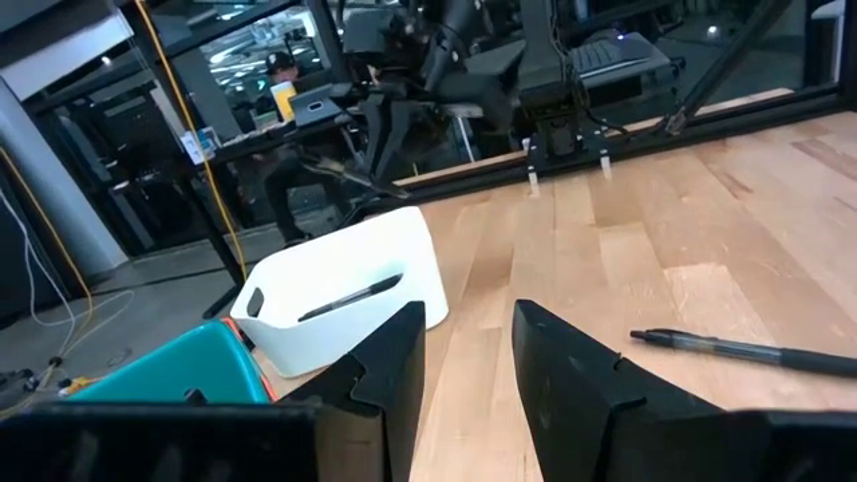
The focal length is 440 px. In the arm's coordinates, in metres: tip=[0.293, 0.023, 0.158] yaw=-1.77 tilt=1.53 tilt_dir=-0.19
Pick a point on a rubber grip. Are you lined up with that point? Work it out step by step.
Rubber grip: pixel (805, 360)
Going straight down, the gripper lands: below the picture
Error right in the picture ≈ 0.174 m
Error up in the picture ≈ 0.118 m
Picture right, in the arm's axes = (cos(yaw), sin(yaw)) = (cos(-1.77), sin(-1.77)) = (-0.198, -0.980)
Picture up, in the arm's axes = (-sin(yaw), cos(yaw)) = (0.980, -0.198)
Move = error right × picture right + error up × picture up = 0.174 × (-0.198, -0.980) + 0.118 × (0.980, -0.198) = (0.081, -0.194) m
Target = tip + move = (0.293, 0.023) + (0.081, -0.194) = (0.374, -0.171) m
Distance to move = √(0.081² + (-0.194)²) = 0.210 m
Lined up (within 0.02 m)? 0.210 ≥ 0.02, so no
